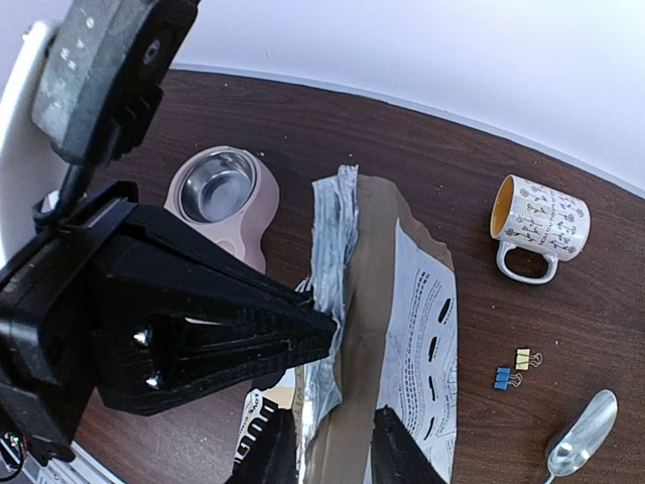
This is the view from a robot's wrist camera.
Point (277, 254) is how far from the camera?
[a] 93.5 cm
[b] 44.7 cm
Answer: [b] 44.7 cm
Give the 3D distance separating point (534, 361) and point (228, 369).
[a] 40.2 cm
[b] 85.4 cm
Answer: [a] 40.2 cm
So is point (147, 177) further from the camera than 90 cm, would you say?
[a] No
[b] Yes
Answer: [a] No
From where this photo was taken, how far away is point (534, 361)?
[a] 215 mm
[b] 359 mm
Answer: [b] 359 mm
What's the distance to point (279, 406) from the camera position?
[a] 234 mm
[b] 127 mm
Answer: [a] 234 mm
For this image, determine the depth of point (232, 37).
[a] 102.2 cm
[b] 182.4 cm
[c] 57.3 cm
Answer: [c] 57.3 cm
